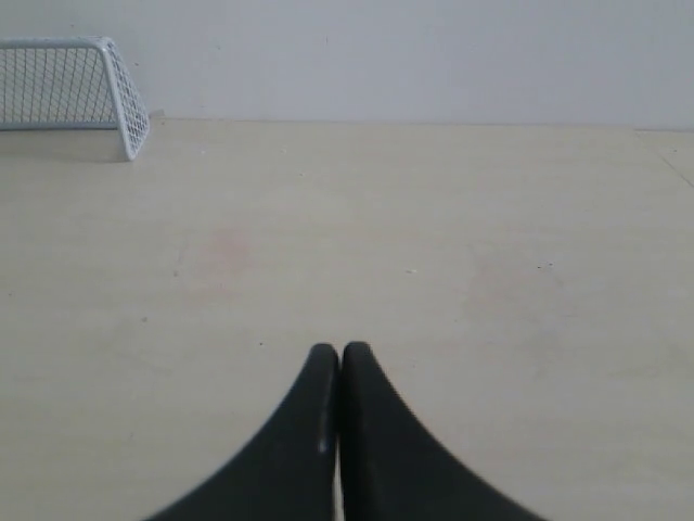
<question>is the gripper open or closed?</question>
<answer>it looks closed, with the two finger tips almost touching.</answer>
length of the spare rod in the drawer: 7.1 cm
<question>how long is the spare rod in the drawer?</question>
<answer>7.1 cm</answer>
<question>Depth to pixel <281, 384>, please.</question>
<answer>33.6cm</answer>
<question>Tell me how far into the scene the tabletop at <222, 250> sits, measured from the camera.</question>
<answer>45.0cm</answer>
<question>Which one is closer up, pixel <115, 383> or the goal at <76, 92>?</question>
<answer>pixel <115, 383></answer>
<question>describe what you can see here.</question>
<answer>a mostly empty, pale beige surface stretches out to a plain light grey wall. a light-coloured frame with netting, like a small toy goal, stands at the back left. two dark gripper fingers reach in from the bottom of the view.</answer>
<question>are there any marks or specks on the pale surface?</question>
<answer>yes, there are a few small dark specks and some faint reddish smudges on it.</answer>
